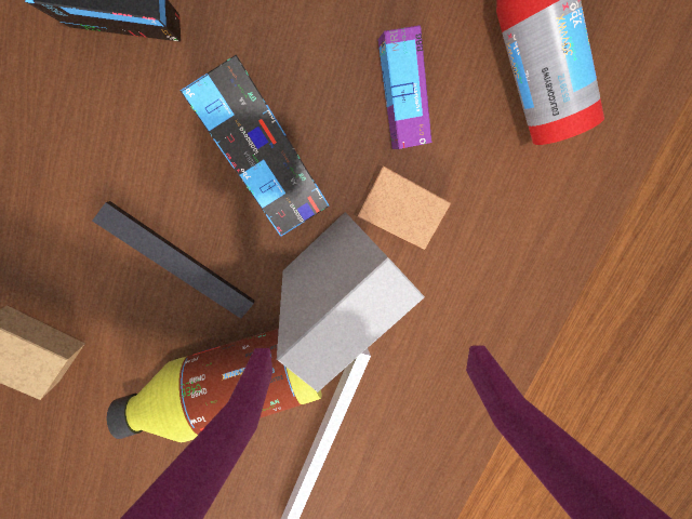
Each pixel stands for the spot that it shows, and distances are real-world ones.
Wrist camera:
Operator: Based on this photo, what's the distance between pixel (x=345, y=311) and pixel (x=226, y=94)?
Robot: 15.6 centimetres.
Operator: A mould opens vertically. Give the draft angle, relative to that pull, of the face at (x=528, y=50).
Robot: 26°.
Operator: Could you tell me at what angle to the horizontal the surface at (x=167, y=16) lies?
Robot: 90°.
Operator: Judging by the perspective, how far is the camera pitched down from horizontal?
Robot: 71°.
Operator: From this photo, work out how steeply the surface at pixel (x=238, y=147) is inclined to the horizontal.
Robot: 0°.
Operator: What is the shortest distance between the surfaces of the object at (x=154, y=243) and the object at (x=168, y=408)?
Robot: 1.7 centimetres.
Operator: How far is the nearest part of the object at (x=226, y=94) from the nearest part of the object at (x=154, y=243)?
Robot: 6.3 centimetres.
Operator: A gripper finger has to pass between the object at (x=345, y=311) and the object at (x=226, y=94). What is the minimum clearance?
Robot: 1.7 centimetres.
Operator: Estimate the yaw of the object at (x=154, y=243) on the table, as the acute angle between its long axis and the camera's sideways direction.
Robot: 41°.
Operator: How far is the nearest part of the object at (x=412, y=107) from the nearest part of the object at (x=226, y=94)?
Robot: 6.5 centimetres.
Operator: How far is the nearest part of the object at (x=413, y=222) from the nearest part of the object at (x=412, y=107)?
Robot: 1.5 centimetres.
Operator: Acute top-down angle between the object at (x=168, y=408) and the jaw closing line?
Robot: 14°.
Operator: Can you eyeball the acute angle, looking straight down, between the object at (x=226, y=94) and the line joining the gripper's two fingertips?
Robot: 59°.
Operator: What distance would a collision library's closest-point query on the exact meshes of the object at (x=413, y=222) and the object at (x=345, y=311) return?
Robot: 0.4 centimetres.
